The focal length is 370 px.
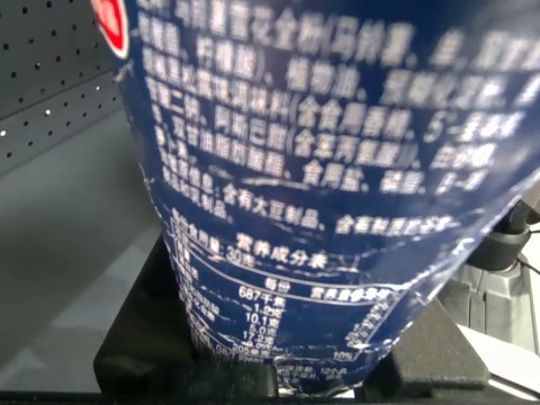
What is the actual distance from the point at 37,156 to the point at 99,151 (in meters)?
0.062

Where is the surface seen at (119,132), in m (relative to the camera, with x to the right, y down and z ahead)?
(-0.180, -0.084, 0.428)

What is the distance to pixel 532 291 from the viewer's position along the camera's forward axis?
0.545 meters

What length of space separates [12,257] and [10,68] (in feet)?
0.539

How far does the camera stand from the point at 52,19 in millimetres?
317

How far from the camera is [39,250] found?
291 mm

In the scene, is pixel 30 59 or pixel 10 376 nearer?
pixel 10 376

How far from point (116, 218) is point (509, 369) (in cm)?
47.6

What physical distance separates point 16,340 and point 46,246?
83 mm

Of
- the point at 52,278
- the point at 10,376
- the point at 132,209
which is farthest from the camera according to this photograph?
the point at 132,209

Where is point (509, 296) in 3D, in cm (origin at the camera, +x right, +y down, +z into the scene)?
(33.6, 13.3, 54.5)

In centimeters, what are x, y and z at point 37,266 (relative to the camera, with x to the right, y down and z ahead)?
(-18.8, 5.1, 28.0)

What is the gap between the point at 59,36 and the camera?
33.2cm

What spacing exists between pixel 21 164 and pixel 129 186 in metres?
0.110

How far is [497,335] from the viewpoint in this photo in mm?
492

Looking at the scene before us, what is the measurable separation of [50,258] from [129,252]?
0.210 feet

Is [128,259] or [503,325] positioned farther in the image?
[503,325]

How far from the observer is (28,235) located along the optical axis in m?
0.298

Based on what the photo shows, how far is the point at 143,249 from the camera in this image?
32.2cm

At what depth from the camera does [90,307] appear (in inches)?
10.59

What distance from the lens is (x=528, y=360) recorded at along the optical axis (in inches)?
18.31

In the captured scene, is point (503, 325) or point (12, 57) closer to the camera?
point (12, 57)

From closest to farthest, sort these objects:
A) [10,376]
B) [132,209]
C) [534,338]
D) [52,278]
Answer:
[10,376] → [52,278] → [132,209] → [534,338]
